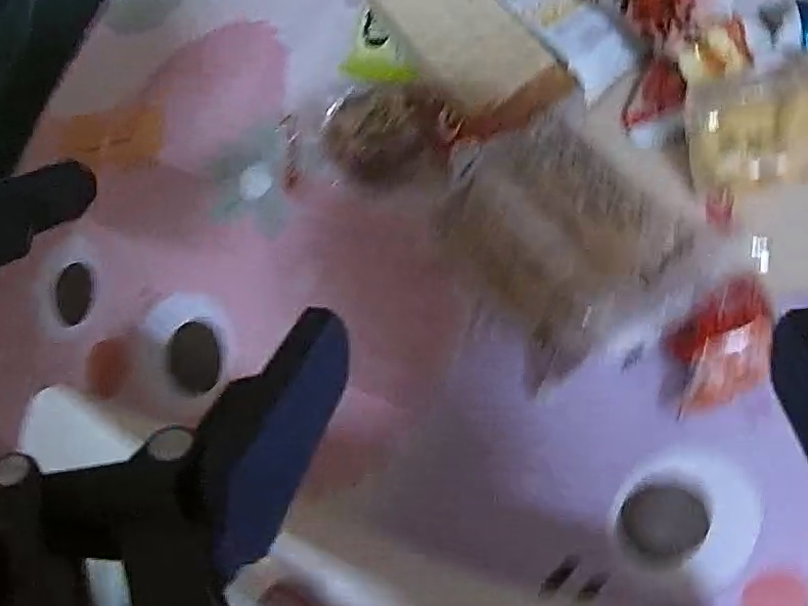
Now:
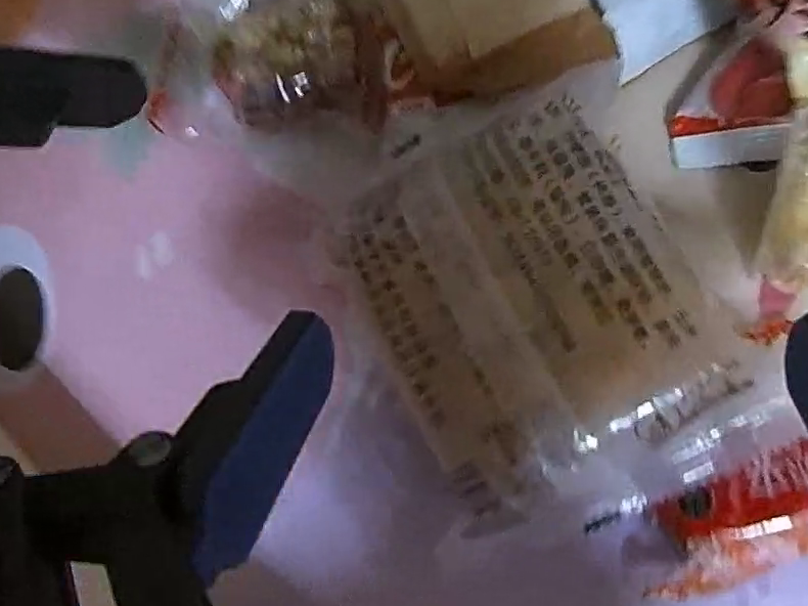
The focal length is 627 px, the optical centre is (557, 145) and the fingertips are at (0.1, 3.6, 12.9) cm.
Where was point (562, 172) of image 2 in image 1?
[559, 157]
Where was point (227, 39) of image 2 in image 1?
[335, 130]
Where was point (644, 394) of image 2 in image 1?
[633, 263]
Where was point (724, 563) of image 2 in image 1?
[720, 376]
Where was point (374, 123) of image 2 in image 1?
[443, 159]
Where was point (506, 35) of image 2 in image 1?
[510, 90]
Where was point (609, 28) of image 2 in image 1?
[572, 72]
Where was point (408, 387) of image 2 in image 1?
[501, 295]
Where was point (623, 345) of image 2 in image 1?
[615, 242]
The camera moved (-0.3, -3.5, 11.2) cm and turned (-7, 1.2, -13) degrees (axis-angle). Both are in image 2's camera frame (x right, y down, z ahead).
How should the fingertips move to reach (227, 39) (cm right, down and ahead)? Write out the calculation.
Match in image 1: (335, 130)
Lens distortion: too large to triangulate
Estimated depth ~ 17.7 cm
Right of the camera ~ -10.5 cm
Down from the camera ~ -3.3 cm
Offset = (right, down, depth) - fingertips = (-10.5, -3.3, 17.7) - (0.1, 3.6, 12.9) = (-10.6, -6.9, 4.8) cm
Would closing now pinch that exact spot? no
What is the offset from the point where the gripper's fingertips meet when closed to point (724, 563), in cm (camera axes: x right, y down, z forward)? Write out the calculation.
Match in image 1: (720, 376)
Lens distortion: too large to triangulate
Estimated depth ~ 13.1 cm
Right of the camera ~ 4.3 cm
Down from the camera ~ 10.8 cm
Offset = (right, down, depth) - fingertips = (4.3, 10.8, 13.1) - (0.1, 3.6, 12.9) = (4.2, 7.2, 0.2) cm
Would closing now pinch that exact spot? no
